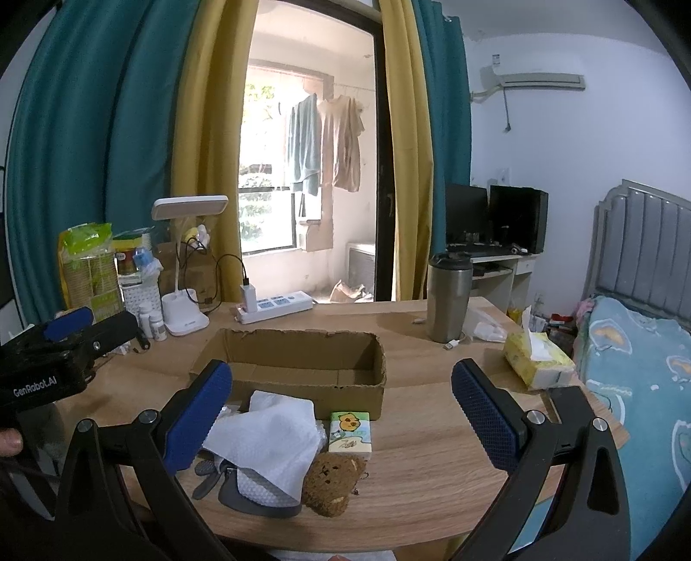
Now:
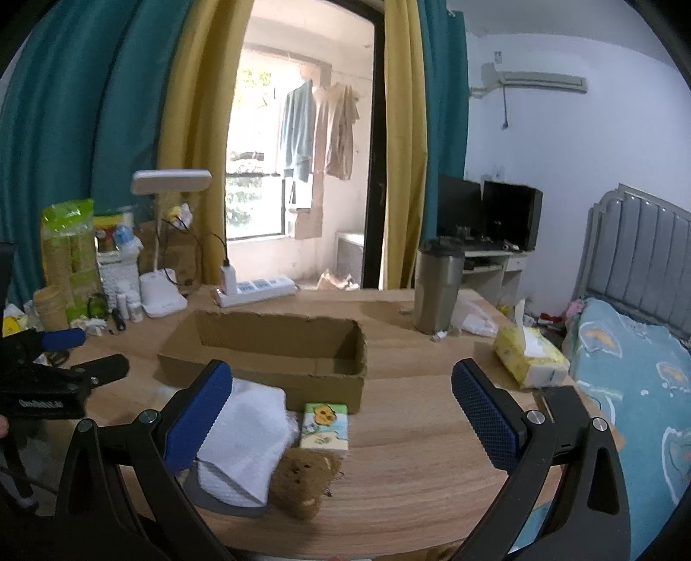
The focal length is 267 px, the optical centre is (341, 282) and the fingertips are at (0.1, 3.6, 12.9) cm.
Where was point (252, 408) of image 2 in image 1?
[285, 418]
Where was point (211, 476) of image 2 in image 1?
[249, 481]
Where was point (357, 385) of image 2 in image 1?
[378, 393]
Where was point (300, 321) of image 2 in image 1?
[320, 336]
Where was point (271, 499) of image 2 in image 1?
[304, 499]
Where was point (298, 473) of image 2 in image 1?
[328, 474]
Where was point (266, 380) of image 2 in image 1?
[295, 393]
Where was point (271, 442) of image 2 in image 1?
[303, 448]
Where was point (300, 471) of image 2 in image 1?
[330, 472]
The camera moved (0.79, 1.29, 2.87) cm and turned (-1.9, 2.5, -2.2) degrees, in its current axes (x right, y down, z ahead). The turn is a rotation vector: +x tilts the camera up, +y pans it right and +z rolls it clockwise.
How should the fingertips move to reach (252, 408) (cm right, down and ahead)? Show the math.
In image 1: (285, 418)
Lens distortion: too large to triangulate
Estimated depth ≈ 20.8 cm
Right of the camera ≈ -7.9 cm
Down from the camera ≈ 11.1 cm
Offset = (right, down, depth) − fingertips = (-7.9, 11.1, 20.8) − (0.1, 3.6, 12.9) = (-8.0, 7.5, 7.9) cm
Would the fingertips close on that exact spot? no
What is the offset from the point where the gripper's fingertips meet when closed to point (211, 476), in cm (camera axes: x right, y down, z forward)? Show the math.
In image 1: (249, 481)
Lens distortion: too large to triangulate
Estimated depth ≈ 16.3 cm
Right of the camera ≈ -11.2 cm
Down from the camera ≈ 16.7 cm
Offset = (right, down, depth) − fingertips = (-11.2, 16.7, 16.3) − (0.1, 3.6, 12.9) = (-11.3, 13.1, 3.4) cm
Would the fingertips close on that exact spot? no
